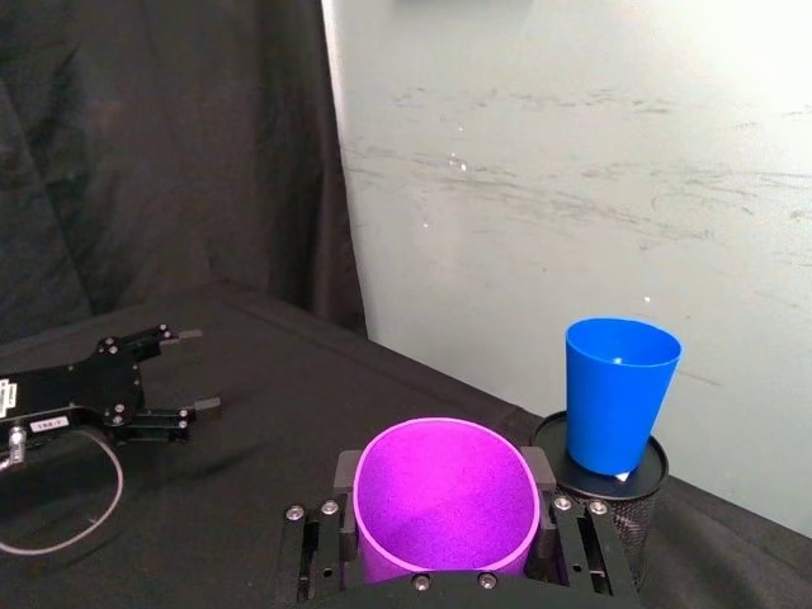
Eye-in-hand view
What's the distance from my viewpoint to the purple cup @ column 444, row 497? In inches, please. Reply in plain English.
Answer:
The purple cup @ column 444, row 497 is at a depth of 6.6 inches.
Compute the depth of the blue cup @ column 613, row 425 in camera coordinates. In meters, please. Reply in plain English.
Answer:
Relative to the camera, the blue cup @ column 613, row 425 sits at a depth of 0.282 meters.
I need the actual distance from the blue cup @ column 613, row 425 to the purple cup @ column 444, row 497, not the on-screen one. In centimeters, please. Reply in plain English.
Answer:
Measured in 3D, the distance from the blue cup @ column 613, row 425 to the purple cup @ column 444, row 497 is 15.5 centimeters.
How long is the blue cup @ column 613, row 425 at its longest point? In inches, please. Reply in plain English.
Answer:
The span of the blue cup @ column 613, row 425 along its longest direction is 3.7 inches.
